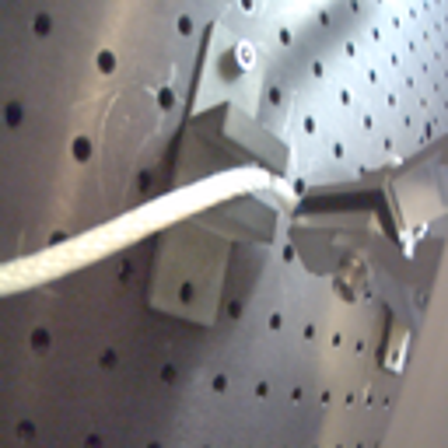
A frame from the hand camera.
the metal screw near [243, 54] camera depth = 14.2 centimetres
